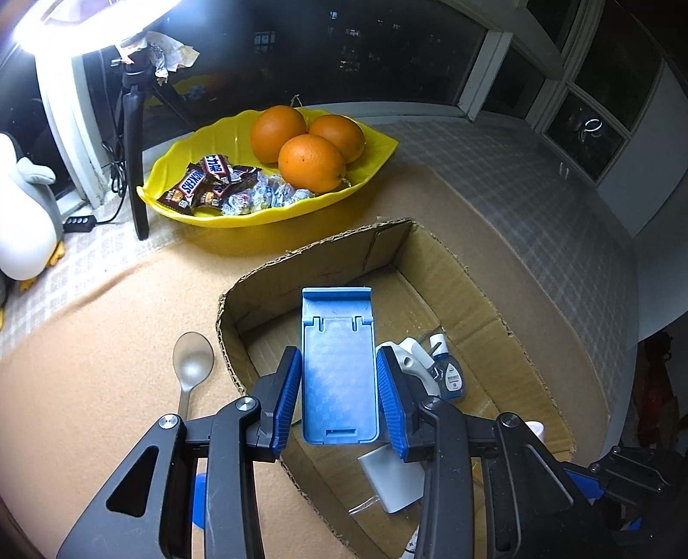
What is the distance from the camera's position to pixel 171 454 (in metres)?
0.051

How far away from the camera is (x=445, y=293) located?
0.209 m

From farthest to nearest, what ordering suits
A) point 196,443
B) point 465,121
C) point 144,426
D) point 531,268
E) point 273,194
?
point 465,121, point 531,268, point 273,194, point 144,426, point 196,443

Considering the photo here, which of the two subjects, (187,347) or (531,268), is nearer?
(187,347)

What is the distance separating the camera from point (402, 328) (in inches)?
8.57

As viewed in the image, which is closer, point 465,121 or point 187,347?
point 187,347

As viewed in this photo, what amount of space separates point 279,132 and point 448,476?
323 millimetres

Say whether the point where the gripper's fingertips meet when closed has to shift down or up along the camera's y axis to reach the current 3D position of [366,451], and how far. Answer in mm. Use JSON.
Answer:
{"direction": "down", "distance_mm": 85}

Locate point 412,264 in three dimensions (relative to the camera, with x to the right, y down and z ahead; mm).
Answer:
(65, -19, 229)

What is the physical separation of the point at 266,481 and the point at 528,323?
0.311 metres

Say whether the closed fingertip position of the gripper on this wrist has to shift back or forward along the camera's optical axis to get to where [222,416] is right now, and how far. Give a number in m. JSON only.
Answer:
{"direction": "back", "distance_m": 0.061}

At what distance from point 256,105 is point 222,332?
1.286 feet

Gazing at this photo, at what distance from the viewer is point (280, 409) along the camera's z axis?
7.8cm

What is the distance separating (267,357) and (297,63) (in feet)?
1.443

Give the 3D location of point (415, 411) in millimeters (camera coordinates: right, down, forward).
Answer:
(24, 40, 75)

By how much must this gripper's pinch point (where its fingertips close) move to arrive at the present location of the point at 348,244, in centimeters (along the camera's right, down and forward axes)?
(0.7, -6.5, 6.0)

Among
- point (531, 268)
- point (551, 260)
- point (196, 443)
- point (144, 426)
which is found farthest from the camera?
point (551, 260)

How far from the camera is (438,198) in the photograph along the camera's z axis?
0.335 metres

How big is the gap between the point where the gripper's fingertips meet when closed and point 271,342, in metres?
0.082

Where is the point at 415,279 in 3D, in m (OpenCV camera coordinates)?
(0.069, -0.006, 0.233)

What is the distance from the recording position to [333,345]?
4.89 inches

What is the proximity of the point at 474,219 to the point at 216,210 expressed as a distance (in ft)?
1.080

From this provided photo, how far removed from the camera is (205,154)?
275mm

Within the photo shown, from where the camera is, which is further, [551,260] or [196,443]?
[551,260]

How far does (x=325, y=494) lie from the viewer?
126 millimetres

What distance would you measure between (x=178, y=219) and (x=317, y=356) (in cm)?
16.9

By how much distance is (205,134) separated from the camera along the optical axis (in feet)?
0.875
